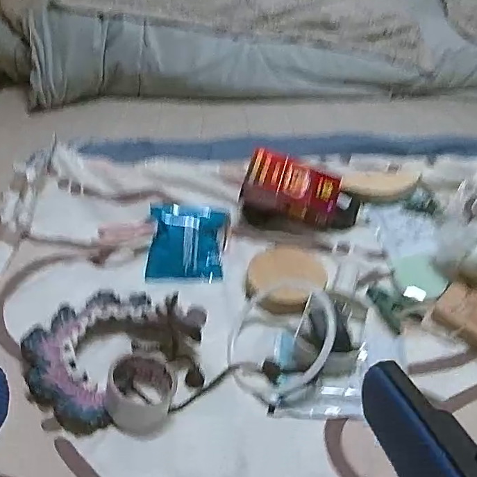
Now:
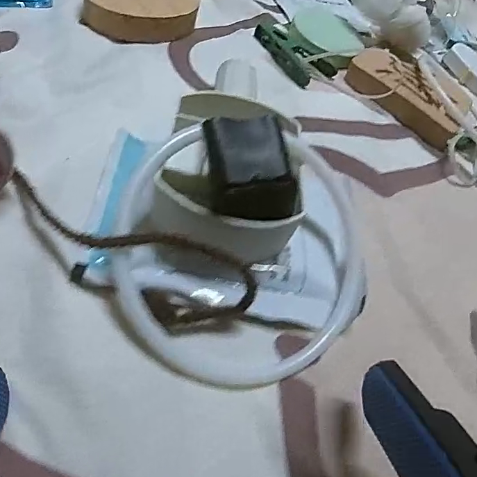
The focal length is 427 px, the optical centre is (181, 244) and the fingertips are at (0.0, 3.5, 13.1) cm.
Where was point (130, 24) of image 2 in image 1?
[281, 305]
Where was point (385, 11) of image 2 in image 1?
[458, 254]
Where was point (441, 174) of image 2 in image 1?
out of view
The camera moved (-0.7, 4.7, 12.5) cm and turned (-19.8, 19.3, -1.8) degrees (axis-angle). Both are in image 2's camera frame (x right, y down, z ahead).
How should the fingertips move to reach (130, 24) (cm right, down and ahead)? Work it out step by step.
Match in image 1: (281, 305)
Lens distortion: too large to triangulate
Depth by eye ≈ 19.9 cm
Right of the camera ≈ -2.6 cm
Down from the camera ≈ -11.4 cm
Offset = (right, down, depth) - fingertips = (-2.6, -11.4, 19.9) - (0.0, 3.5, 13.1) = (-2.6, -14.9, 6.8) cm
Between the fingers? no
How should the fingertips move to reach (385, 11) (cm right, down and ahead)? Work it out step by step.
Match in image 1: (458, 254)
Lens distortion: too large to triangulate
Depth by eye ≈ 21.5 cm
Right of the camera ≈ 12.8 cm
Down from the camera ≈ -14.5 cm
Offset = (right, down, depth) - fingertips = (12.8, -14.5, 21.5) - (0.0, 3.5, 13.1) = (12.8, -18.0, 8.4) cm
Between the fingers? no
